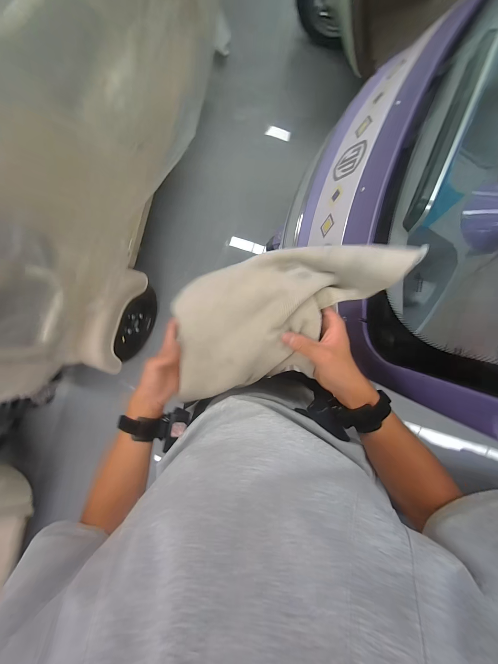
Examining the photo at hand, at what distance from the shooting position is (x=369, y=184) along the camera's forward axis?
1.528ft

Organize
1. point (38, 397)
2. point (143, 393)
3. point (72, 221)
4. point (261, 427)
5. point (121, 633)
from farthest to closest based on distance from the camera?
point (38, 397) → point (72, 221) → point (143, 393) → point (261, 427) → point (121, 633)

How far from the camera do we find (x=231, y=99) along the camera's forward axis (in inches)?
80.10

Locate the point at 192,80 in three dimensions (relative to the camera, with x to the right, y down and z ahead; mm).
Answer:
(-229, -1024, 1045)

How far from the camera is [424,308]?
0.555 m

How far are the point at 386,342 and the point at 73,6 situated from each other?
3.482ft

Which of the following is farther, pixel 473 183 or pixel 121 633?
pixel 473 183

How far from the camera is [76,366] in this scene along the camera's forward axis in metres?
1.441

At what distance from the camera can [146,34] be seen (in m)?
0.796

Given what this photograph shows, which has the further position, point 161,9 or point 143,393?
point 161,9

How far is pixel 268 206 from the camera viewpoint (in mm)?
2529

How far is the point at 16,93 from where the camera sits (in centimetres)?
56.8

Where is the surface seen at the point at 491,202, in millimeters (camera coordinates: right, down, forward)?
(471, -251, 497)

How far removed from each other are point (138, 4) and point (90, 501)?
1234 millimetres

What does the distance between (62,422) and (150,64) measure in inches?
67.65

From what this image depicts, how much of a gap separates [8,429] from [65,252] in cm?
113.4

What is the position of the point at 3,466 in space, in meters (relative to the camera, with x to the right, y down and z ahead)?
(-1.234, 0.674, 1.285)

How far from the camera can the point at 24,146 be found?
614mm

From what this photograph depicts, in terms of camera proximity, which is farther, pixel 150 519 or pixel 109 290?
pixel 109 290

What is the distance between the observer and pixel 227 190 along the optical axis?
2.405 metres

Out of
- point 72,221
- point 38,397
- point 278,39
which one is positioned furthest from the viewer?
point 278,39

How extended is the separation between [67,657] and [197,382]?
0.898 ft

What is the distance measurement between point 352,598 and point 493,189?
0.693m
